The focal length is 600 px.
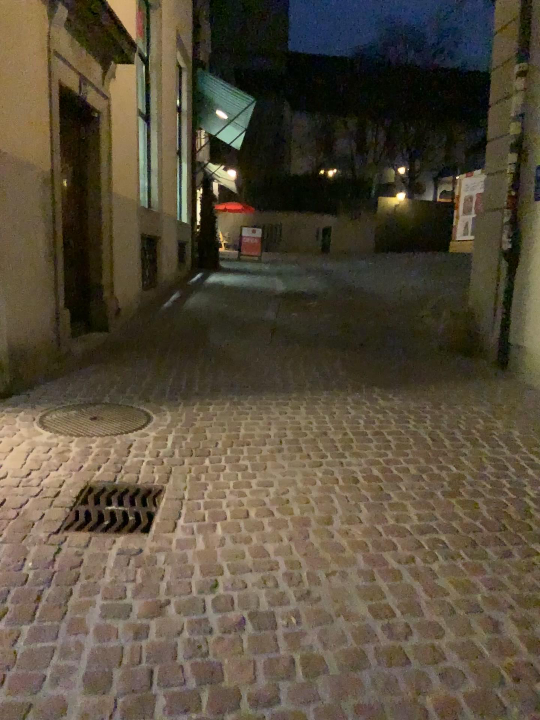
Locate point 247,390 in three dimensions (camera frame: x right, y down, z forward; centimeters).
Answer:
(-16, 29, 447)

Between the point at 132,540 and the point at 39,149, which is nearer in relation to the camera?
the point at 132,540

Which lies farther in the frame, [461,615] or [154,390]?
[154,390]

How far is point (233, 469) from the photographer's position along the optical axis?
3.18 meters

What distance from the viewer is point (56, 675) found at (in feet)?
5.60

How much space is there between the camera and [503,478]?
3068 mm

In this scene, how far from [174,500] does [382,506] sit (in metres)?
0.98

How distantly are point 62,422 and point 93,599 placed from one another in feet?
6.26

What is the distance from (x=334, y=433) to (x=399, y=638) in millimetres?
1876

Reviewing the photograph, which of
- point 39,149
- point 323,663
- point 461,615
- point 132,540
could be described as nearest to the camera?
point 323,663

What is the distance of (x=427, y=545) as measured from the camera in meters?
2.42

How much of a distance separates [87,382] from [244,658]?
10.4 feet

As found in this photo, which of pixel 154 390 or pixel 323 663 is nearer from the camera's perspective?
pixel 323 663

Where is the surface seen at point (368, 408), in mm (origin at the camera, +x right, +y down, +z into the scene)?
(694, 389, 4164)

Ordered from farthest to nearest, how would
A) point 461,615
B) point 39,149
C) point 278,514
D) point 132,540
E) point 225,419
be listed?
1. point 39,149
2. point 225,419
3. point 278,514
4. point 132,540
5. point 461,615

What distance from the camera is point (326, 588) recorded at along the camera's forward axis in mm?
2135

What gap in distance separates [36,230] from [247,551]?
10.4 feet

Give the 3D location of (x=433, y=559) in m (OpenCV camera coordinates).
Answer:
(0.64, 0.81, 2.32)

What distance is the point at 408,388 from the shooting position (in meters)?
4.62

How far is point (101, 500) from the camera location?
2.80 m

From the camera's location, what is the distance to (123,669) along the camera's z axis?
5.69ft

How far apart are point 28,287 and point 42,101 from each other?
1370 mm

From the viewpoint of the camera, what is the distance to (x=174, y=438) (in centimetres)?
360
